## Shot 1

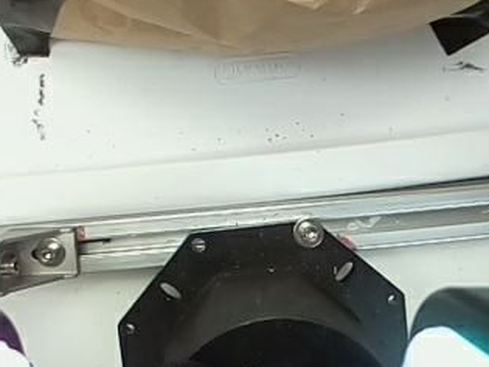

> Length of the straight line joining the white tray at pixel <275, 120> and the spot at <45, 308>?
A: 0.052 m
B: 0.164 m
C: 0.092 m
B
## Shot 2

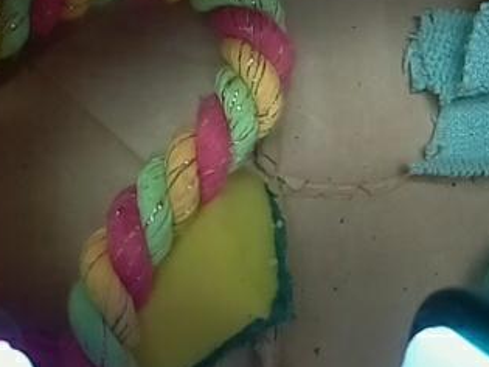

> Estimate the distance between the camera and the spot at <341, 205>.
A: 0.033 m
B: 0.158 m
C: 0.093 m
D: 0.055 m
B
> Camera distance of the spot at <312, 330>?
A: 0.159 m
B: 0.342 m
A
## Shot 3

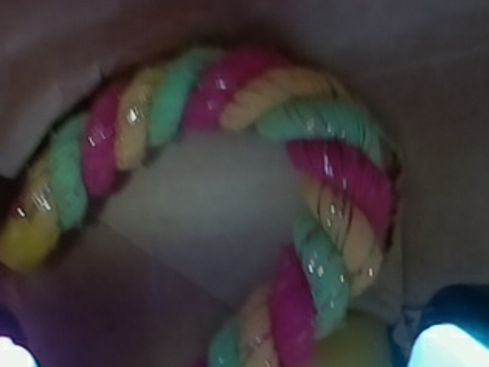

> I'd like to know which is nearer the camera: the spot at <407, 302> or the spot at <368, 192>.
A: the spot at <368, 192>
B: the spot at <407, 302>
A
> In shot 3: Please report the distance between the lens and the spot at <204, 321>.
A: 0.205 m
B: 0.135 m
B
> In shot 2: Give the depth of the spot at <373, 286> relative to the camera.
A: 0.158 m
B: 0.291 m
A
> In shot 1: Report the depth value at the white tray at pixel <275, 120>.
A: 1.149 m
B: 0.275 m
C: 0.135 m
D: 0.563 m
B
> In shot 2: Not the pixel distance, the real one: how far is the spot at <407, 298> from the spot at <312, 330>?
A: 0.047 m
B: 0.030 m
B
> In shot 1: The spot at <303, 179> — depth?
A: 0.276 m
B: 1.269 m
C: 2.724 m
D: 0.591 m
A
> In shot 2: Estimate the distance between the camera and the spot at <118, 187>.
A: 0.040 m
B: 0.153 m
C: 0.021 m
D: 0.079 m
B
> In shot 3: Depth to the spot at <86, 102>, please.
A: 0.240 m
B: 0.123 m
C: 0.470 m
B
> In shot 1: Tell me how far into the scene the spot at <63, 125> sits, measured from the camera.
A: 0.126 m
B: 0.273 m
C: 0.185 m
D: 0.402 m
B
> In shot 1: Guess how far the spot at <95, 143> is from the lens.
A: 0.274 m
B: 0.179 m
A
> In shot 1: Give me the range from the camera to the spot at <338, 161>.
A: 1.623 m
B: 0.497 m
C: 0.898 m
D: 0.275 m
D
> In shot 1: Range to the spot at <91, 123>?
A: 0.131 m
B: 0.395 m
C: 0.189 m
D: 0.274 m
D
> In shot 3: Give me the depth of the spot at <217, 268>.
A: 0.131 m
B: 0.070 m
A
